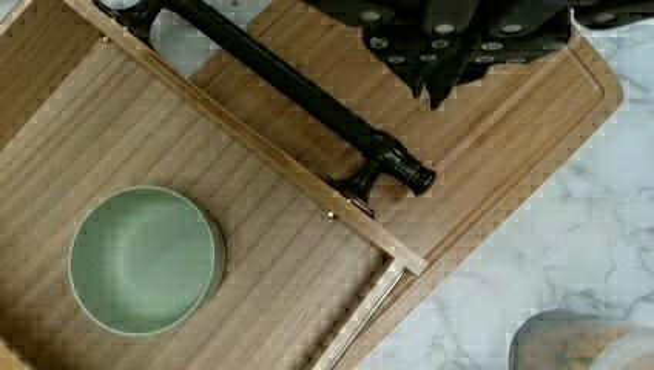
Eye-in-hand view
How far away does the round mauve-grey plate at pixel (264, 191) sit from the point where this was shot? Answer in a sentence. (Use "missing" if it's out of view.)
missing
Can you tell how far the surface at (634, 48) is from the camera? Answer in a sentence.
The camera is separated from the surface at (634, 48) by 453 mm.
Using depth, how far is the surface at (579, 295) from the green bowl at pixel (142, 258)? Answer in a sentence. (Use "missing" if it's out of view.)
The green bowl at pixel (142, 258) lies at a distance from the surface at (579, 295) of about 383 mm.
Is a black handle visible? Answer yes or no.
yes
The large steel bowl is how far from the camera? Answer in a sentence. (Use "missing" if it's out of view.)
missing
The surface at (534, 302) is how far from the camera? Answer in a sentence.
The camera's distance to the surface at (534, 302) comes out to 423 mm.
